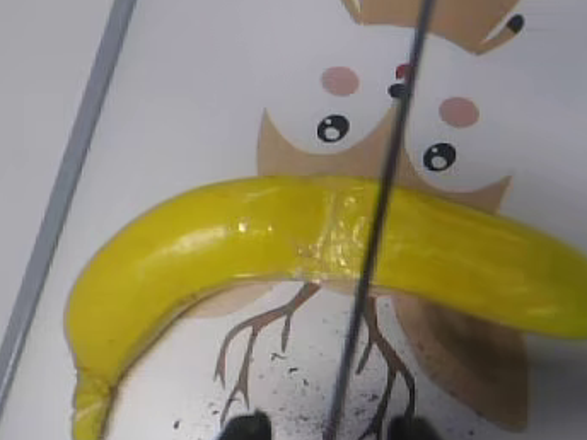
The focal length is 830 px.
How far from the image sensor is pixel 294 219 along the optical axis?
26.1 centimetres

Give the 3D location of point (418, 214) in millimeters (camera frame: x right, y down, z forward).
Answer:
(39, -2, 261)

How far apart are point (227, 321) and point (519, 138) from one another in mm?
120

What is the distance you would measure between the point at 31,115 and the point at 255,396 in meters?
0.132

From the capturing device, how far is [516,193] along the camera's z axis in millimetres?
289

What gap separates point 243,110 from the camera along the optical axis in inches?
11.87

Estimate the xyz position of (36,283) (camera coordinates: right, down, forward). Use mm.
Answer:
(-92, 23, 302)

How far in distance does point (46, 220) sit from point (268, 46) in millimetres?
102

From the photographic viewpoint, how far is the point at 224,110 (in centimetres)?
30.2

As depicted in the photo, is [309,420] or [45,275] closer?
[309,420]

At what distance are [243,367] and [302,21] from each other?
0.125m

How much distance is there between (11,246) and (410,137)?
5.88 inches

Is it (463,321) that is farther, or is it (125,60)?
(125,60)

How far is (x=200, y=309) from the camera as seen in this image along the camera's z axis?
29.1cm

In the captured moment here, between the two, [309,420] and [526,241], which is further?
[309,420]

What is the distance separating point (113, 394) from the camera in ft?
0.955

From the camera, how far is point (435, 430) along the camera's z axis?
27.8cm

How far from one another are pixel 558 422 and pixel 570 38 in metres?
0.132

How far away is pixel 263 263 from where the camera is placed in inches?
10.33

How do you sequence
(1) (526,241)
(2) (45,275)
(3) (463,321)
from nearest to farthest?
(1) (526,241) → (3) (463,321) → (2) (45,275)

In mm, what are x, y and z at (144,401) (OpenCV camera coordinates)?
(-52, 63, 290)

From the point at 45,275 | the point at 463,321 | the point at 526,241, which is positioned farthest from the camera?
the point at 45,275

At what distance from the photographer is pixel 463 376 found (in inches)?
11.00
